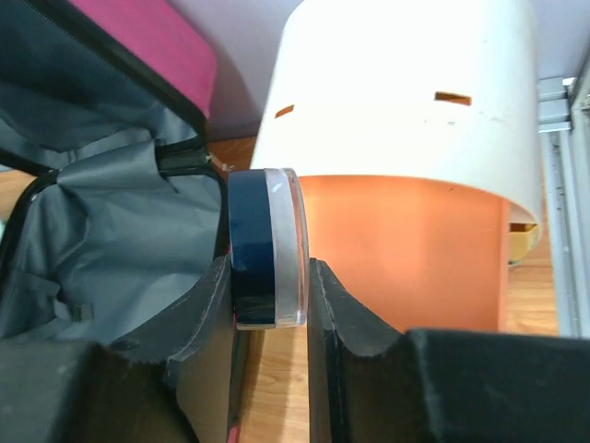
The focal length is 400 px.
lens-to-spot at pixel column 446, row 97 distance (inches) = 10
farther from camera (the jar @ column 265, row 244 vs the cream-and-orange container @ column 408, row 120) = cream-and-orange container
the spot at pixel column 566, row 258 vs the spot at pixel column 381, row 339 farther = spot at pixel column 566, row 258
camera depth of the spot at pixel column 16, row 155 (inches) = 24
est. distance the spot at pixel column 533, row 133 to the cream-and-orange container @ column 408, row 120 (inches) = 4
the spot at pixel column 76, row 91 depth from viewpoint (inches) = 21
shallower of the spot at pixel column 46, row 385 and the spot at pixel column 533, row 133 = spot at pixel column 46, row 385
